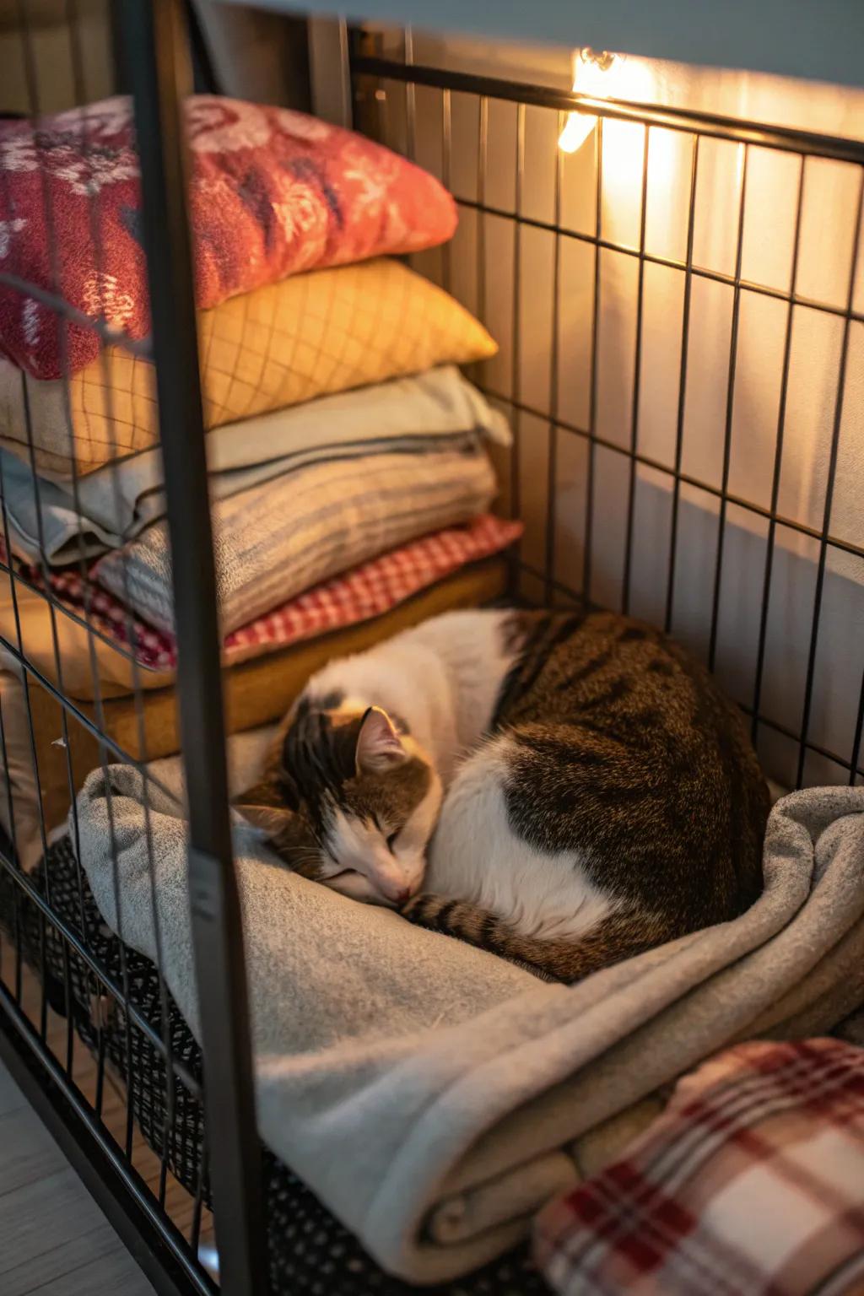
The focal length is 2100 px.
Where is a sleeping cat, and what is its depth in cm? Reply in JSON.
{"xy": [522, 785], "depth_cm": 149.2}
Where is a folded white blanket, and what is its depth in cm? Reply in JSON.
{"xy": [309, 530], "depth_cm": 163.0}
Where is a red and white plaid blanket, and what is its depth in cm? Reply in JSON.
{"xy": [307, 607], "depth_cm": 167.1}
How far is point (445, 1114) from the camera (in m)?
1.196
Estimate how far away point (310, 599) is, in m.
1.679
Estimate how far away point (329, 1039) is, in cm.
129.7
